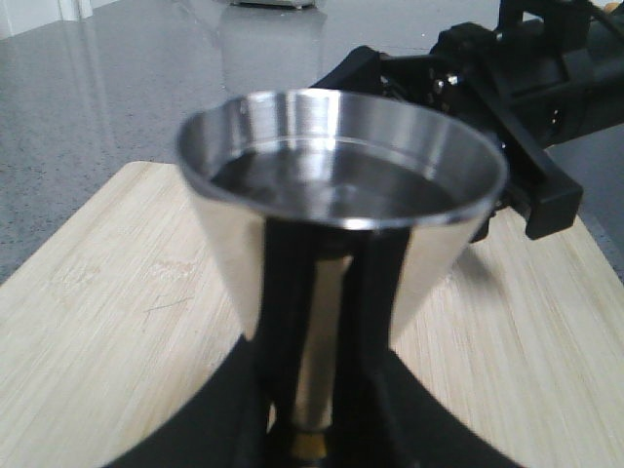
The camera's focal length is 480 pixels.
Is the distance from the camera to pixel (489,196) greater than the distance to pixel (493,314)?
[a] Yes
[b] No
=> [b]
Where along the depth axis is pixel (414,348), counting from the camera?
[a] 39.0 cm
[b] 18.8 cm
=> [b]
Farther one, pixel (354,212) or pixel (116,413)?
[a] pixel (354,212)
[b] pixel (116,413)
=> [b]
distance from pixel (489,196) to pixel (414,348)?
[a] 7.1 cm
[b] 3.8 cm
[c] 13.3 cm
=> [c]
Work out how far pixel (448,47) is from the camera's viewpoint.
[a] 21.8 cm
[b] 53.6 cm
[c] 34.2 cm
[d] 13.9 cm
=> [a]
